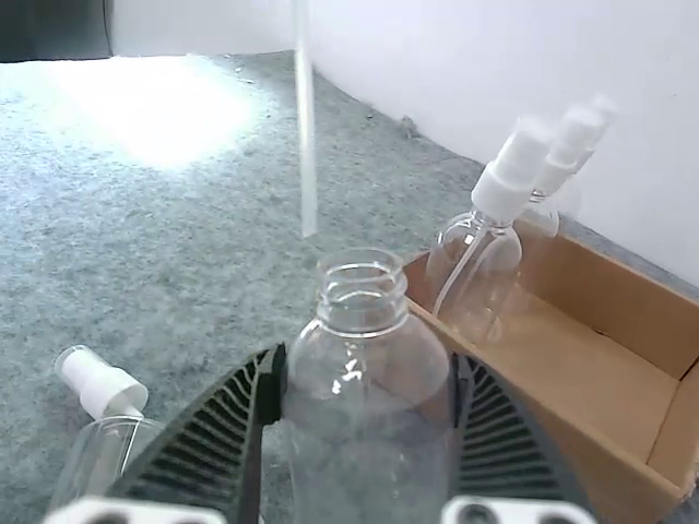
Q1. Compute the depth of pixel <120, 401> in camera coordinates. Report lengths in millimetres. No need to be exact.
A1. 232

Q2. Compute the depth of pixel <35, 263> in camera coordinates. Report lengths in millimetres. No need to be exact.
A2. 306

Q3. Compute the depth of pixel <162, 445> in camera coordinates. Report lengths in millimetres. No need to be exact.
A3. 89

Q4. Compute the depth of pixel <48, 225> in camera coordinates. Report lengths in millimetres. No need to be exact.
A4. 338

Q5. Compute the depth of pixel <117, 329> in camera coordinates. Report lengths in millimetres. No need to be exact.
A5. 278

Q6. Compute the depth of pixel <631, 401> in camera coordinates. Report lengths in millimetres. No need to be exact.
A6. 319

